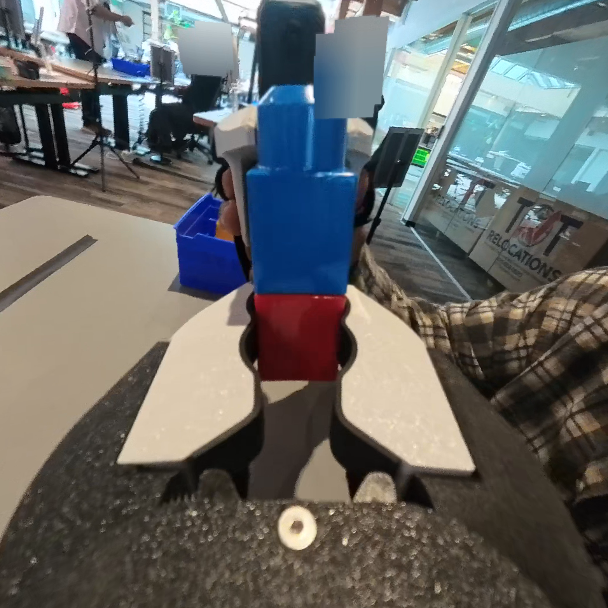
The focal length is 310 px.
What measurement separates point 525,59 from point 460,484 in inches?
156.30

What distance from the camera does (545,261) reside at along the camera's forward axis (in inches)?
90.88

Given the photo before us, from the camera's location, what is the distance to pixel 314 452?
0.331 m

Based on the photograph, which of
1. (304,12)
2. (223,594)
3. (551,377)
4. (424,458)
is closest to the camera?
(223,594)

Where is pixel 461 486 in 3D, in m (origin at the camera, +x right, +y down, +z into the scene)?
(0.030, 0.035, 0.059)

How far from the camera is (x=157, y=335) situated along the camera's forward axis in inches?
16.17

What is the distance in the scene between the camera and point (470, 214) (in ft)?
10.530

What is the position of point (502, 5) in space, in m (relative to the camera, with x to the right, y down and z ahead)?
(1.907, -2.859, 3.133)

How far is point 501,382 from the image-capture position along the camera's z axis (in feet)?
1.412

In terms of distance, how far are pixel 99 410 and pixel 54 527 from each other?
2.4 cm

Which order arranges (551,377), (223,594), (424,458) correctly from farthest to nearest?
(551,377) > (424,458) > (223,594)

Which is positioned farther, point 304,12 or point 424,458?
point 304,12

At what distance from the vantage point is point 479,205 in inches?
122.16

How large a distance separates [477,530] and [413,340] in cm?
5.1

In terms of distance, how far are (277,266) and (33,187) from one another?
3.108 meters

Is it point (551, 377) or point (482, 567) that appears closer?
point (482, 567)

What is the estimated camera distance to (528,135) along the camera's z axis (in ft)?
8.521

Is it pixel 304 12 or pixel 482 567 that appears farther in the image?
pixel 304 12

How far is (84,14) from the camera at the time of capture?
2.677 metres

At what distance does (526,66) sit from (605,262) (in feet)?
6.547

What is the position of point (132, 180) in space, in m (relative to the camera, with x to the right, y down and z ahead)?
(-1.612, -1.144, 2.967)

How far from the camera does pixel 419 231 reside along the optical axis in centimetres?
399.4

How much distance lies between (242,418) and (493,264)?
10.582ft
